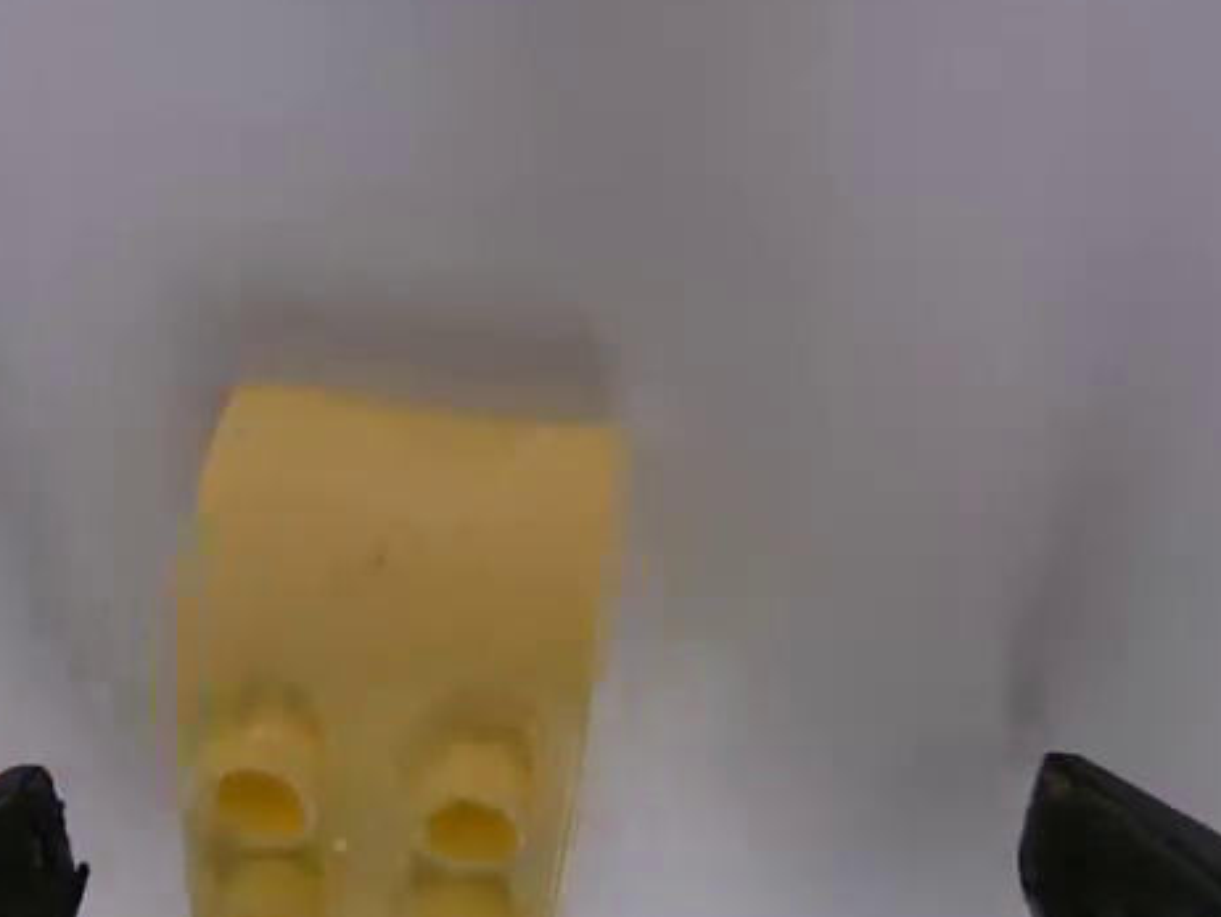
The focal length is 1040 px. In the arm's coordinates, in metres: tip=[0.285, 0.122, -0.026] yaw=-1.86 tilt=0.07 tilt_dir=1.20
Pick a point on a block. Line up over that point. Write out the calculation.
Block: at (392, 574)
Where the gripper would land: (547, 820)
Gap right in the image ≈ -0.011 m
Gap up in the image ≈ 0.030 m
Image right, in the arm's axes = (cos(yaw), sin(yaw)) = (cos(-1.86), sin(-1.86)) = (-0.285, -0.958)
Image up, in the arm's axes = (-sin(yaw), cos(yaw)) = (0.958, -0.285)
Move = gap right × image right + gap up × image up = -0.011 × (-0.285, -0.958) + 0.030 × (0.958, -0.285) = (0.032, 0.002) m
Goal = tip + move = (0.285, 0.122) + (0.032, 0.002) = (0.317, 0.124) m
Length of the move = √(0.032² + 0.002²) = 0.032 m
Lined up before the move (within 0.02 m)? 0.032 ≥ 0.02, so no
